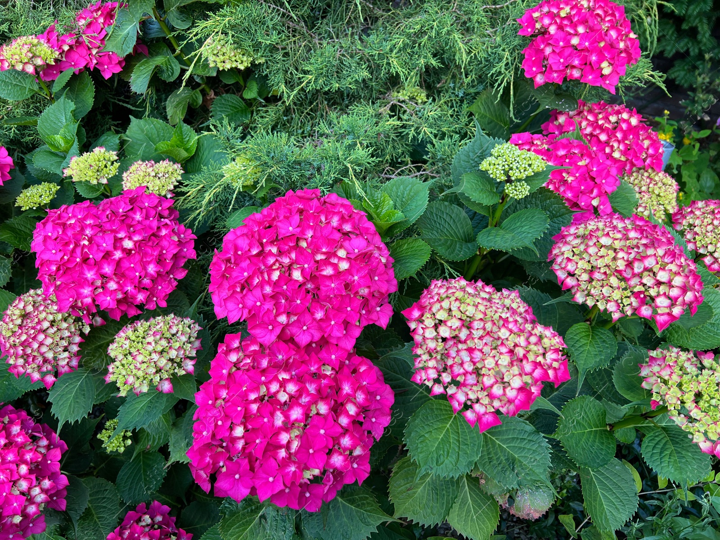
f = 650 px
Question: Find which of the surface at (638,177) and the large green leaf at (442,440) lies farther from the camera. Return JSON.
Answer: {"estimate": "surface at (638,177)"}

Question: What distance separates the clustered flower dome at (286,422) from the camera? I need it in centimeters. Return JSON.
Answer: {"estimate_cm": 52.9}

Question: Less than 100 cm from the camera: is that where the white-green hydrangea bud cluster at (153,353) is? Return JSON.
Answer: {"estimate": true}

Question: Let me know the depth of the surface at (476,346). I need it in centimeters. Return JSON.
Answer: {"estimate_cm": 53.8}

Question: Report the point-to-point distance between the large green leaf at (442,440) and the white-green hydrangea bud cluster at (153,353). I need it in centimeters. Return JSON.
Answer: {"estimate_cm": 27.6}

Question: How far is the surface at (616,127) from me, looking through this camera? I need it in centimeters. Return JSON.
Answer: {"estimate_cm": 79.3}

